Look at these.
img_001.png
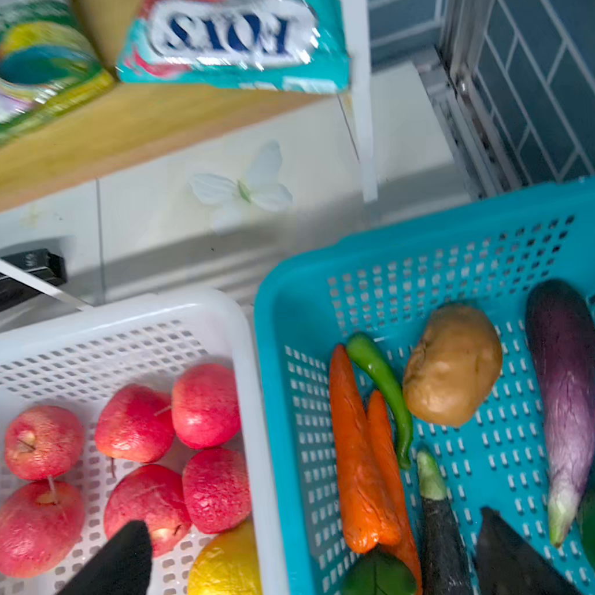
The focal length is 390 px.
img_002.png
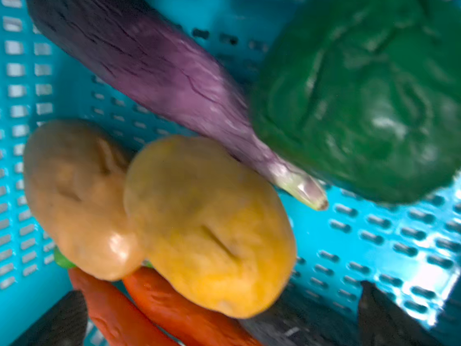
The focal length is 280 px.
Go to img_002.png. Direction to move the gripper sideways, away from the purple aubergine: right.
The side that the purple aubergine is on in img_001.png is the right.
